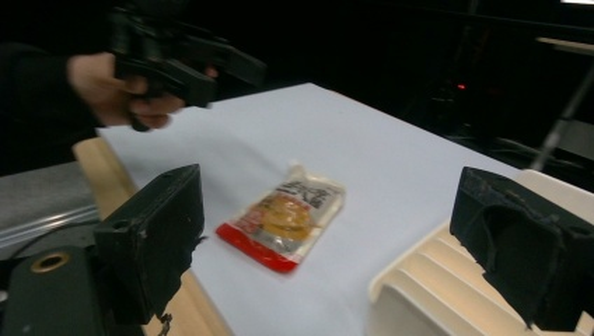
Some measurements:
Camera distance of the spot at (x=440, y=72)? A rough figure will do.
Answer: The depth is 62 in.
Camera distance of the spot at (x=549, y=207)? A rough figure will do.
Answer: The depth is 3 in.
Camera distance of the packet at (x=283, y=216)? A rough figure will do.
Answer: The depth is 13 in.
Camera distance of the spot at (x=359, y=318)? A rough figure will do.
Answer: The depth is 10 in.
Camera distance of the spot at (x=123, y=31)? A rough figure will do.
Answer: The depth is 10 in.
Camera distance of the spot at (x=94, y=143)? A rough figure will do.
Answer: The depth is 20 in.
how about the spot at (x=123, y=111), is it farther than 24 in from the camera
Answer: No
